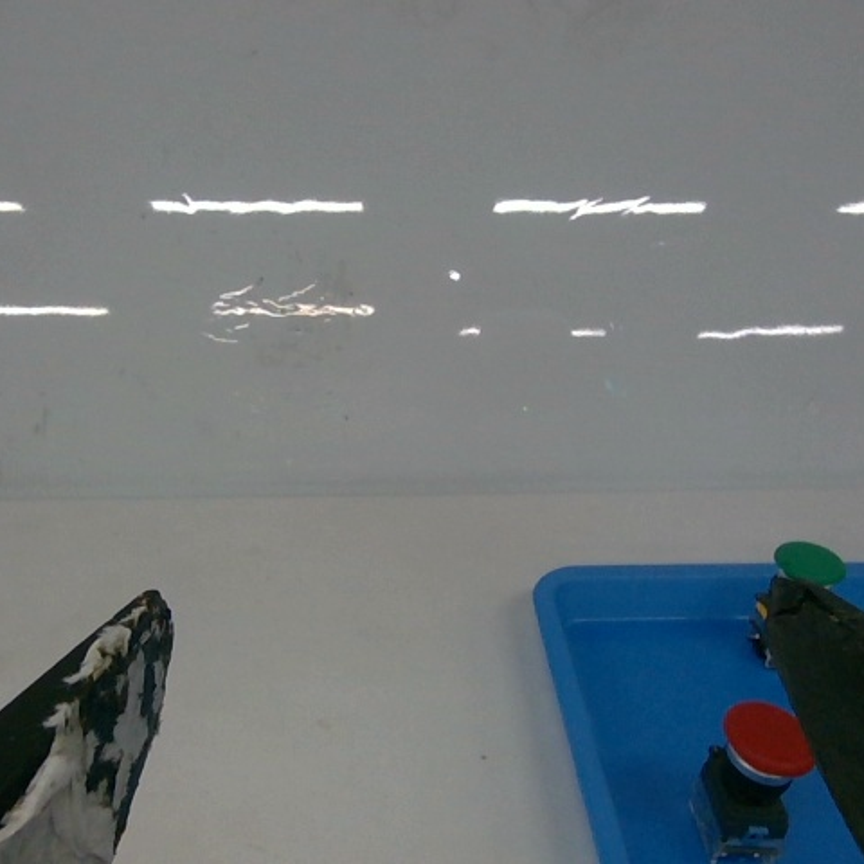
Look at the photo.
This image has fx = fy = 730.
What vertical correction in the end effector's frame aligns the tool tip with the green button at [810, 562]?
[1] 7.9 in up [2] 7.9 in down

2

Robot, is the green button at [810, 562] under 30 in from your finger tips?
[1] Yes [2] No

1

